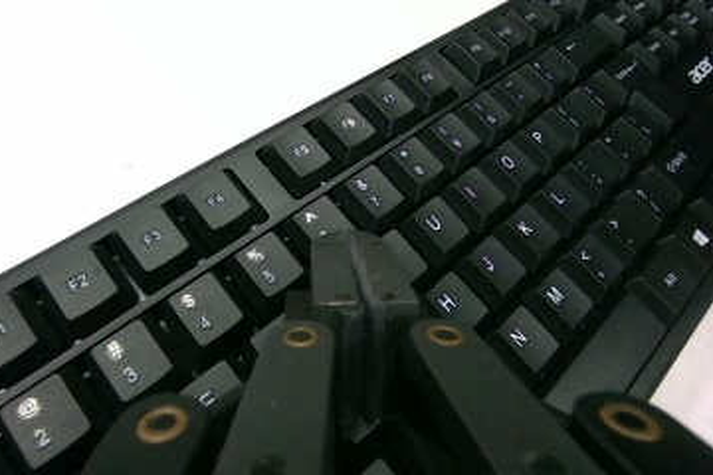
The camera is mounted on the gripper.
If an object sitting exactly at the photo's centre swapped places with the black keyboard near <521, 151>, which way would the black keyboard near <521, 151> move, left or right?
left
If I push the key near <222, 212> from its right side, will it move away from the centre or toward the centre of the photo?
away from the centre
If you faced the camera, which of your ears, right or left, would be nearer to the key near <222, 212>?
right
